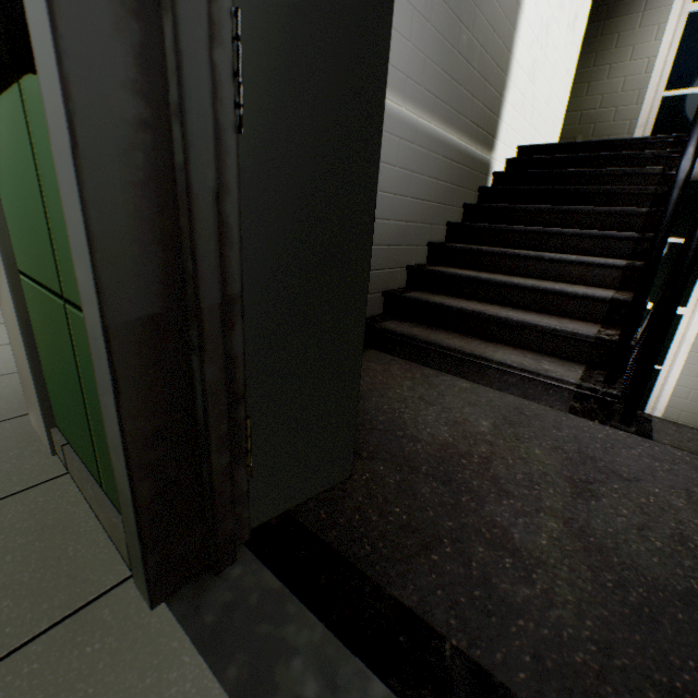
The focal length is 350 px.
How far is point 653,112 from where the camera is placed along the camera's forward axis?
4.54 metres

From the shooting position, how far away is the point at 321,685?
0.64 meters

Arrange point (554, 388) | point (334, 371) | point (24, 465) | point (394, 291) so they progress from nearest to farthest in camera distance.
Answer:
point (334, 371) → point (24, 465) → point (554, 388) → point (394, 291)

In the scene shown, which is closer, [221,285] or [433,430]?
[221,285]

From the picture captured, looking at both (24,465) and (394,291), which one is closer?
(24,465)

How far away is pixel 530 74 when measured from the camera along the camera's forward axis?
3.65m

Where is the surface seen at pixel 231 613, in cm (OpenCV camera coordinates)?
(-25, 57, 75)

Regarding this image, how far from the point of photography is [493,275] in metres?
2.49

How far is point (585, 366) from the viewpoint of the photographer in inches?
72.8

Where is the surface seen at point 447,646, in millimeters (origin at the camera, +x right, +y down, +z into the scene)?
(202, 610, 716)

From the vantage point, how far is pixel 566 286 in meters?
2.20

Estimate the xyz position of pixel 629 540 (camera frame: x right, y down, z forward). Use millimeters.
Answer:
(809, 552, 1006)

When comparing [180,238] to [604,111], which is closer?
[180,238]

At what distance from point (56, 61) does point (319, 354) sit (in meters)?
0.67

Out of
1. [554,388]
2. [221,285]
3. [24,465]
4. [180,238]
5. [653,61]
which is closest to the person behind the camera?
[180,238]

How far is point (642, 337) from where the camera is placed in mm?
2166

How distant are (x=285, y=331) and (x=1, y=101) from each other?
73 centimetres

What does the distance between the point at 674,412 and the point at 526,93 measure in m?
4.70

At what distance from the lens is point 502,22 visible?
9.48 ft

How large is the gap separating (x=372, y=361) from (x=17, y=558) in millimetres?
1698

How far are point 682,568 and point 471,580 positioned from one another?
0.59m

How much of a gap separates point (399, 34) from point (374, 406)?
2.11 metres

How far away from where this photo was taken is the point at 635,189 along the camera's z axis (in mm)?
2688
